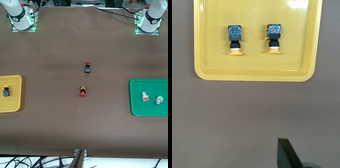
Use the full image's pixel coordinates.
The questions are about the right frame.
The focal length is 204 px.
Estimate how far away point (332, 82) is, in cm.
60.0
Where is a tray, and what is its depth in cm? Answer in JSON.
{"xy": [253, 76], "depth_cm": 56.9}
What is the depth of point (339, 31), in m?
0.57
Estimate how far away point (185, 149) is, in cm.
63.2
